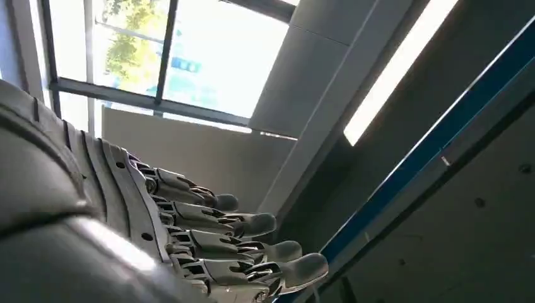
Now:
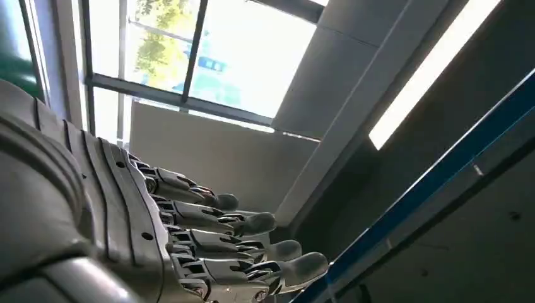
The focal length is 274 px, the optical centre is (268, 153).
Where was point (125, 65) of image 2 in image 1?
[93, 69]
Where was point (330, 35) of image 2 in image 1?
[302, 34]
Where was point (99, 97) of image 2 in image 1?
[66, 103]
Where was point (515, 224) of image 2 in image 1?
[480, 210]
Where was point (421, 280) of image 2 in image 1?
[398, 269]
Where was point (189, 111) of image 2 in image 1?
[163, 114]
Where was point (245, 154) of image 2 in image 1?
[223, 155]
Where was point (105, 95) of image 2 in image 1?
[73, 100]
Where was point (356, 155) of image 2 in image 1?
[333, 152]
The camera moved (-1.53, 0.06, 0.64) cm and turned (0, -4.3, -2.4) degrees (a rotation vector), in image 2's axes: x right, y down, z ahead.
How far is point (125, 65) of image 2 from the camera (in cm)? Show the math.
Match in image 1: (93, 69)
Lens distortion: small
Corrected for the turn = (93, 69) rotated by (0, 4.3, 2.4) degrees = (124, 66)
Parallax in x = 124 - 125 = -1 px, too small to triangulate
Depth by eye ~ 312.0 cm
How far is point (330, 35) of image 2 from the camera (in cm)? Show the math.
Match in image 1: (302, 34)
Lens distortion: small
Corrected for the turn = (302, 34) rotated by (0, 4.3, 2.4) degrees = (328, 34)
Parallax in x = 328 - 330 = -2 px, too small to triangulate
Depth by eye ~ 277.7 cm
